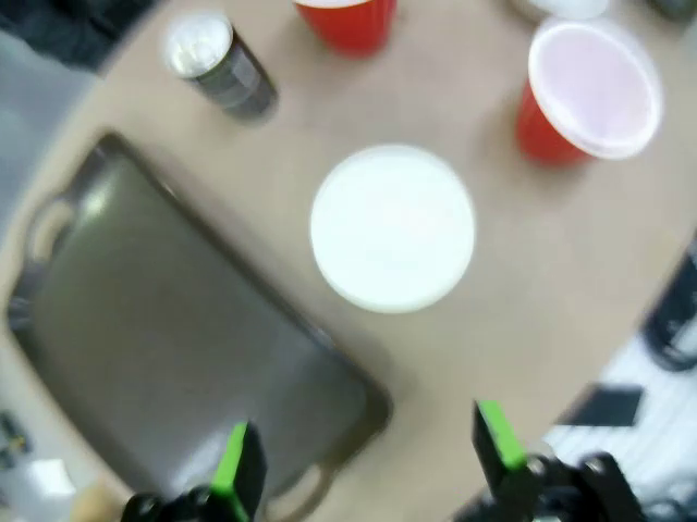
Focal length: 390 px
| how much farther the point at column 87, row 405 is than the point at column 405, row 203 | 6.9 centimetres. |
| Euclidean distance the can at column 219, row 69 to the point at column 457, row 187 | 17.5 centimetres. |
